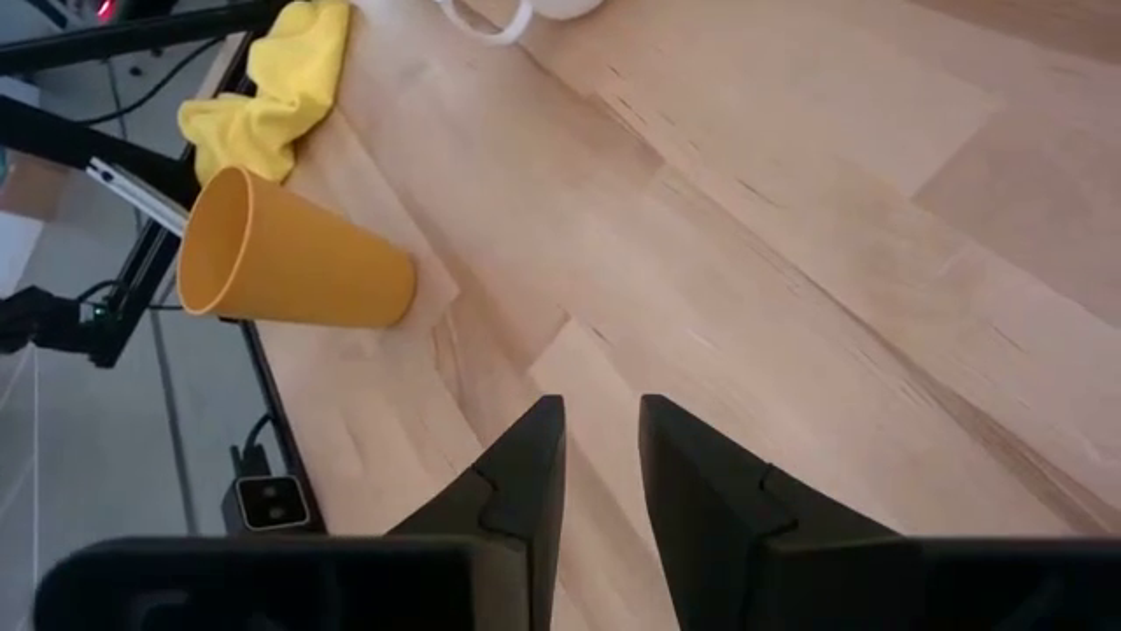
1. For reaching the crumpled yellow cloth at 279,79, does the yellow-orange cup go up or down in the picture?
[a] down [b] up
[b] up
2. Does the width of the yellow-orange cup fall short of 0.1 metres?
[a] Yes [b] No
[a] Yes
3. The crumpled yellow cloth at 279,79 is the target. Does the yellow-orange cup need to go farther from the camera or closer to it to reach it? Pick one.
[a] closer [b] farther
[b] farther
